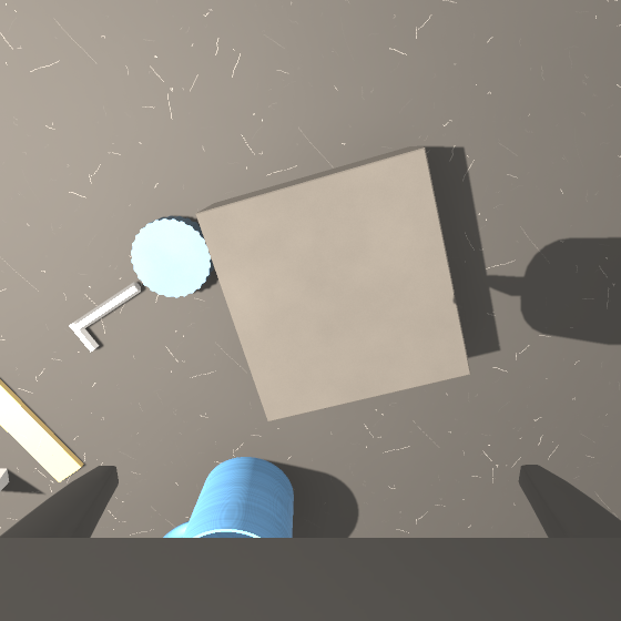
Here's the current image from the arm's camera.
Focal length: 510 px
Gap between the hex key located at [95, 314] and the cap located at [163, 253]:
0.9cm
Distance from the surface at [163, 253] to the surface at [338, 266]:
12.5cm
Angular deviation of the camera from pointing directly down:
19°
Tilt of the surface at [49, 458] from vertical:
90°
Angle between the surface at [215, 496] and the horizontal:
88°
